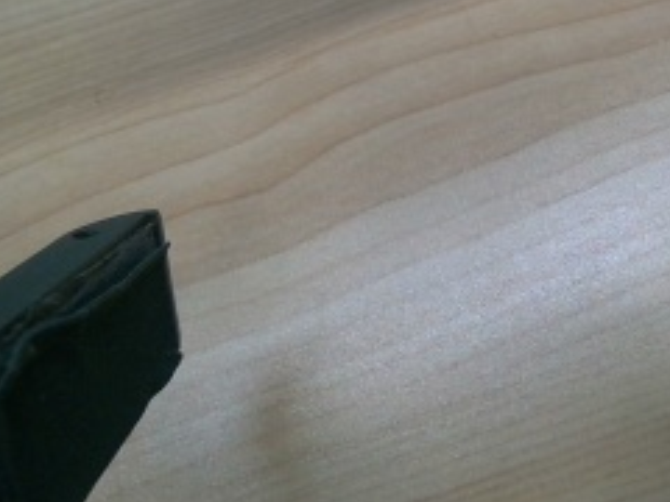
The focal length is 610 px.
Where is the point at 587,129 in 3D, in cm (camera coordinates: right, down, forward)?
(5.7, -2.7, 12.9)

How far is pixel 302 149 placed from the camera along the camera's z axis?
0.141m

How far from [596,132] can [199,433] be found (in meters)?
0.103

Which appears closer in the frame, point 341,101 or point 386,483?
point 386,483

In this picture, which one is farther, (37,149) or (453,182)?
(37,149)

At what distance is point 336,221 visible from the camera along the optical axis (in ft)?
0.433

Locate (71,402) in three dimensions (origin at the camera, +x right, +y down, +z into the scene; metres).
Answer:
(-0.029, 0.017, 0.074)

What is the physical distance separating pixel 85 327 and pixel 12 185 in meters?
0.092

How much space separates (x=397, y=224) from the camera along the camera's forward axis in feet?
0.423

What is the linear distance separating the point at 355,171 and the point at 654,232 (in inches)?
2.58

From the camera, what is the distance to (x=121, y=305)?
0.082 metres

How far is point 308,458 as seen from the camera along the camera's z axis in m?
0.115

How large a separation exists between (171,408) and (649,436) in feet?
0.296

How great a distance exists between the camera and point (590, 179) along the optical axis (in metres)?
0.124

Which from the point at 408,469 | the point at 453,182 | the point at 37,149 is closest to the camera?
the point at 408,469

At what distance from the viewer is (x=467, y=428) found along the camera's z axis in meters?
0.110

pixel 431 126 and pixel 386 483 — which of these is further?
pixel 431 126

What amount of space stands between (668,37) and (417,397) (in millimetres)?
104

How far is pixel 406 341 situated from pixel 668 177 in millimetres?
66

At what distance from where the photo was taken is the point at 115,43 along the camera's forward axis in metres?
0.164

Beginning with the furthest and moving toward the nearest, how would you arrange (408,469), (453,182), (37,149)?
(37,149), (453,182), (408,469)

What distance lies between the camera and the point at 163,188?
5.66 inches

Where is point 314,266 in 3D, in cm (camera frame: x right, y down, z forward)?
(-0.4, 0.3, 12.9)
